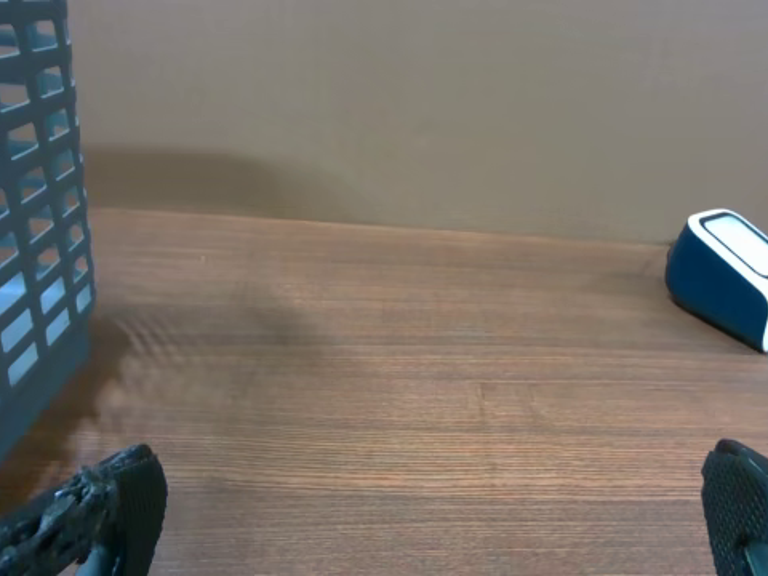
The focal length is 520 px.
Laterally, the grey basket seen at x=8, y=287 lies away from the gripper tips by twenty-three centimetres to the left.
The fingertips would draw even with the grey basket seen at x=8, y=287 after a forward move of eighteen centimetres.
